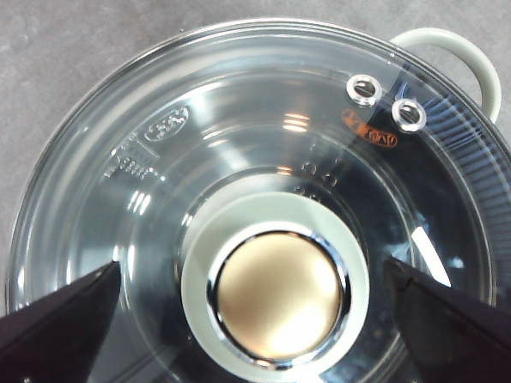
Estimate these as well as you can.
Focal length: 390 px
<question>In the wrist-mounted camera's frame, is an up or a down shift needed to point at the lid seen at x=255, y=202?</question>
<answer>up</answer>
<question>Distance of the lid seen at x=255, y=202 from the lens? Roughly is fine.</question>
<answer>about 14cm</answer>
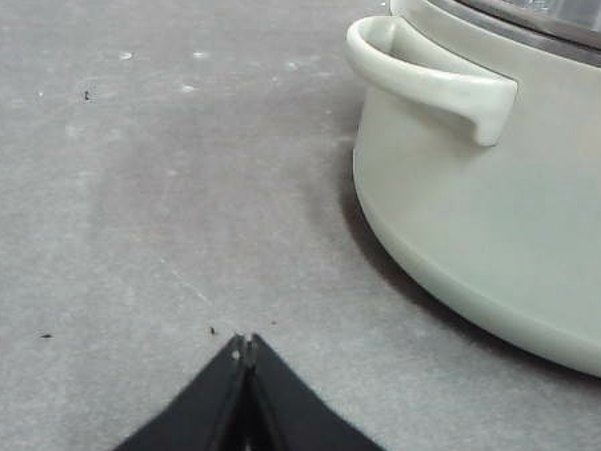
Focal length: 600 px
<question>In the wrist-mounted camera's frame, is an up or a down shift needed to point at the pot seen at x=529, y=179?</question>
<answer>up</answer>
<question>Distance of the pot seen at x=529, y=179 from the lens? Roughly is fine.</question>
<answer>about 21cm</answer>
